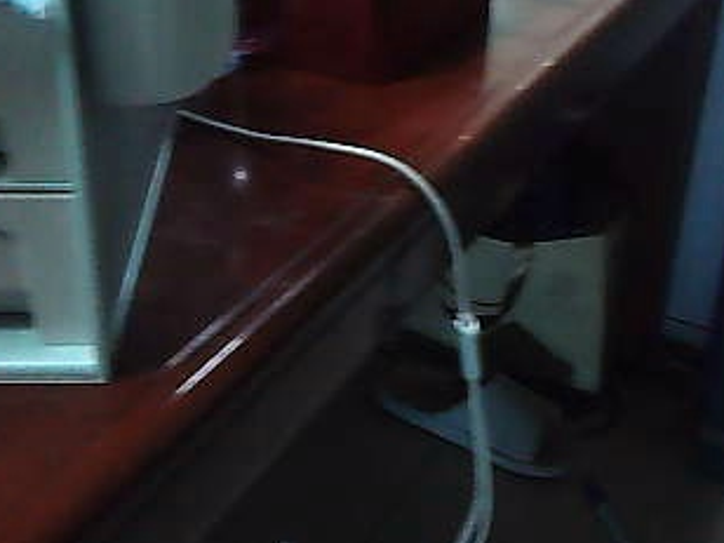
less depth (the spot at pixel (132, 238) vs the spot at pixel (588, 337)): the spot at pixel (132, 238)
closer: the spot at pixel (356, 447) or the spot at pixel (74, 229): the spot at pixel (74, 229)
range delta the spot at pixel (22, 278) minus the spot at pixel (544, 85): -0.235 m
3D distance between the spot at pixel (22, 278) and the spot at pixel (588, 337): 0.999 m
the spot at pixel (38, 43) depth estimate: 0.293 m
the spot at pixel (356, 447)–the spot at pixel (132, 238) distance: 0.962 m
